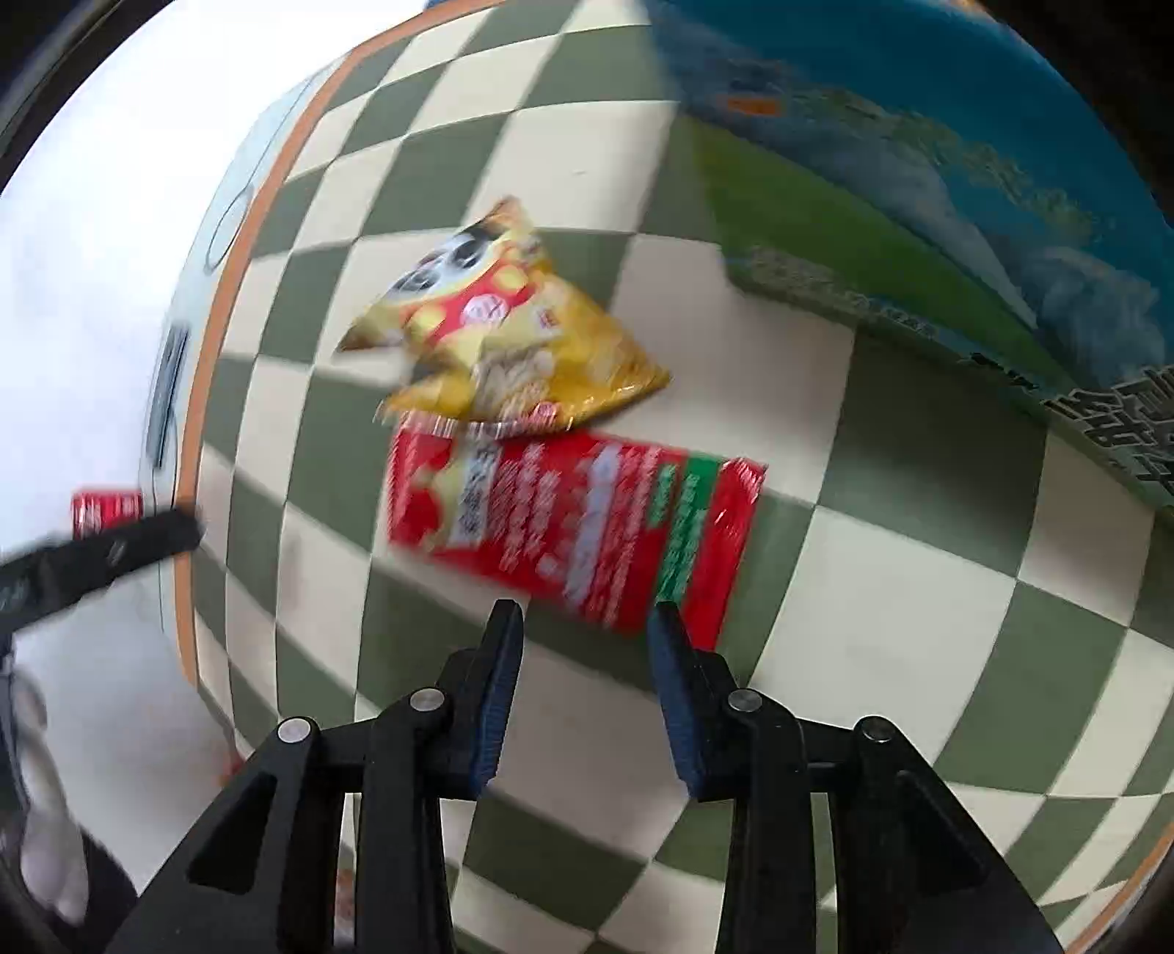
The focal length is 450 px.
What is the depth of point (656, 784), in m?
0.127
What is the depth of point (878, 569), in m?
0.104
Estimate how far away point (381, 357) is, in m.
0.170
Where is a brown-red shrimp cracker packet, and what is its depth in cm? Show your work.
Position in the image: (588, 521)
Opposite edges: (549, 599), (583, 431)
Apparent span = √((583 − 549)² + (599 − 431)²) = 171 px
Actual span ≈ 5.0 cm
Depth = focal length × actual span ÷ apparent span = 450 × 5.0 ÷ 171 = 13.2 cm
